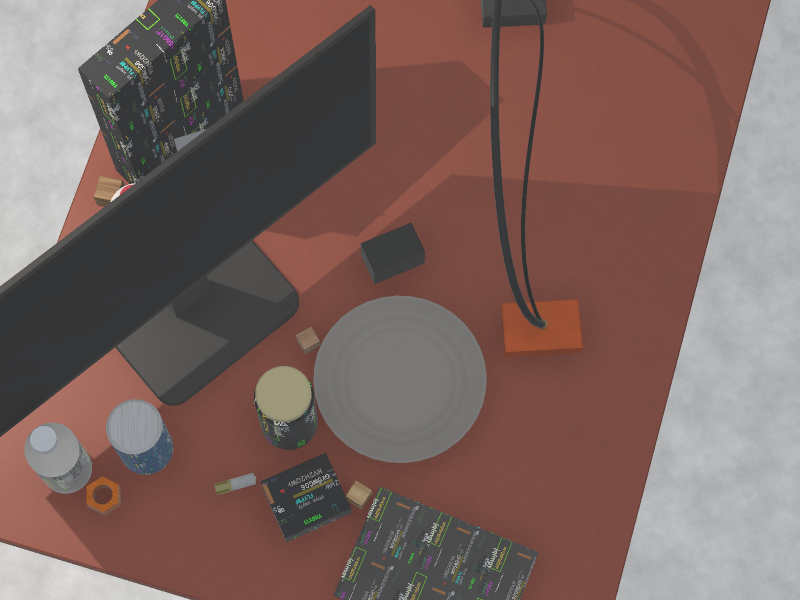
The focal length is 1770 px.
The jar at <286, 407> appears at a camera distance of 2.05 m.
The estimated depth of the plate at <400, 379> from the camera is 2.21 m.
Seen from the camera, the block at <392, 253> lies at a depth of 2.22 m.
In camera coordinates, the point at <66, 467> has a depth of 2.06 m.
